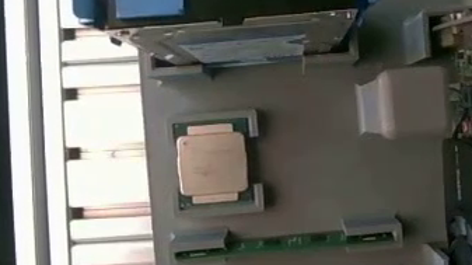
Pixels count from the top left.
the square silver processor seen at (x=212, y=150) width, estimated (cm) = 4.3
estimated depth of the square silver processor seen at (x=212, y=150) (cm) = 34.8
